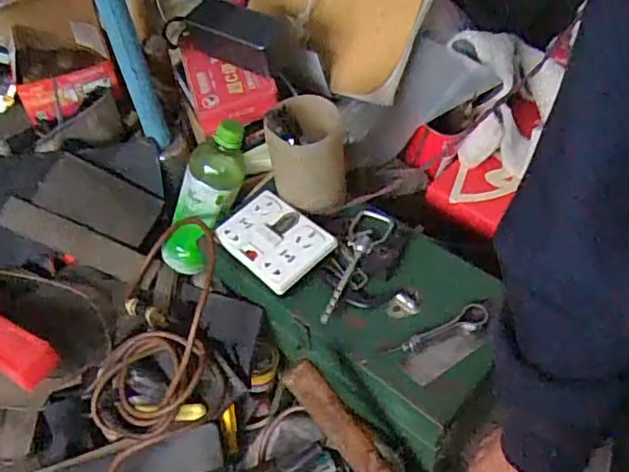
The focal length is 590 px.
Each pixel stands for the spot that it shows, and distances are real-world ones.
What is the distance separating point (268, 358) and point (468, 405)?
0.816 ft

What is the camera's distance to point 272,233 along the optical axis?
2.055ft

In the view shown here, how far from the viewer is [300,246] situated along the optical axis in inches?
24.14

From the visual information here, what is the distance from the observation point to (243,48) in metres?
0.71

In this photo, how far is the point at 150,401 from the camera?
654mm

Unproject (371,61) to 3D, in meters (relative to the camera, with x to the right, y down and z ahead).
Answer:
(0.074, -0.226, 0.759)

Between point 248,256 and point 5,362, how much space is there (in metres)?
0.27

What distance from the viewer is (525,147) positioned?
2.441 feet

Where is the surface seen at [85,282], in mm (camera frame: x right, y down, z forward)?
(-278, 55, 727)

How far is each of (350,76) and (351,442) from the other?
0.46 m

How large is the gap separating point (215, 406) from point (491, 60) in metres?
0.51

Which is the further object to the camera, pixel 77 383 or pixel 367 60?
pixel 367 60

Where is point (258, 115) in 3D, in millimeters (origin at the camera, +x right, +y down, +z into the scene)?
(-65, -142, 696)

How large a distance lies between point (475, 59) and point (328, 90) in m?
0.19

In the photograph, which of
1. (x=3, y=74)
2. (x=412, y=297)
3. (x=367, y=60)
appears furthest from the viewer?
(x=3, y=74)

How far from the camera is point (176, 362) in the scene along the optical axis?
0.64 metres

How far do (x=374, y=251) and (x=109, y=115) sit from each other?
44.6 cm

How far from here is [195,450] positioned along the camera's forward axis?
2.004ft

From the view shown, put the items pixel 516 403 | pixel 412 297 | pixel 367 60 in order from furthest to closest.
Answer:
pixel 367 60 → pixel 412 297 → pixel 516 403

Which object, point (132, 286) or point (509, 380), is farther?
point (132, 286)

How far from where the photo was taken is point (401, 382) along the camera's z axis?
1.753ft

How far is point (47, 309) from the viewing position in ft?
2.32

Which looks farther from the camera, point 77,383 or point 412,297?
point 77,383
